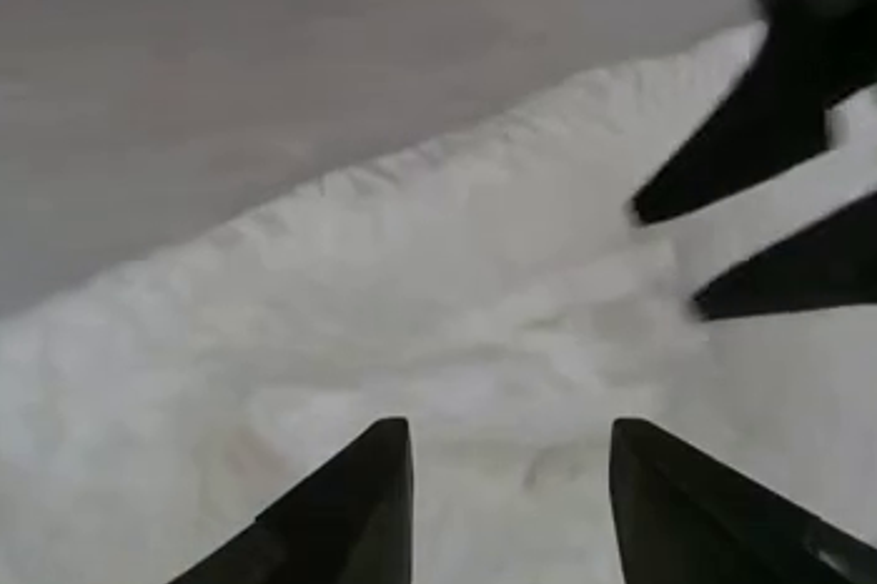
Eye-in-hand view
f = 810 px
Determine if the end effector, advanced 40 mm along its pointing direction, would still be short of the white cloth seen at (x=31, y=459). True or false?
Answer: True
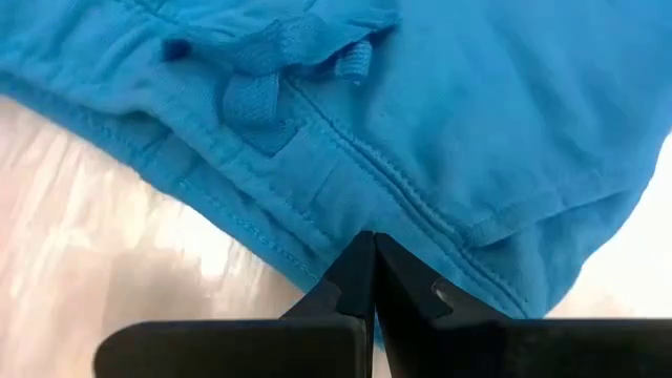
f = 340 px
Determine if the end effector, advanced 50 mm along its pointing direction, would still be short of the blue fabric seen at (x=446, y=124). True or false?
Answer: False
